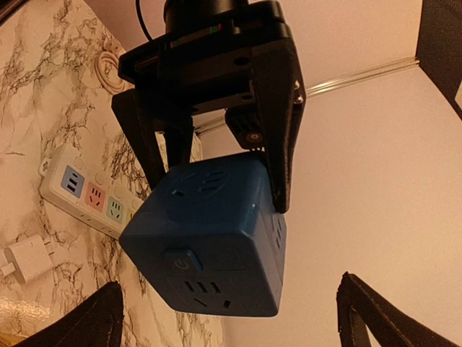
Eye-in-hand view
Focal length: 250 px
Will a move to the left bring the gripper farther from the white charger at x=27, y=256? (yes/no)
No
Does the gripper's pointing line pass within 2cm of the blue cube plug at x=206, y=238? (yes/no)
No
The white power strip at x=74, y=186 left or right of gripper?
Left
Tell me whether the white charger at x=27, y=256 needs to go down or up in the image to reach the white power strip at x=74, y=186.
Up
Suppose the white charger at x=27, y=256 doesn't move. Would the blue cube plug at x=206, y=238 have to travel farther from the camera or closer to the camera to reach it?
Farther
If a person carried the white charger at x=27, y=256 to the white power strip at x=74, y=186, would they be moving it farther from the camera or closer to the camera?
Farther
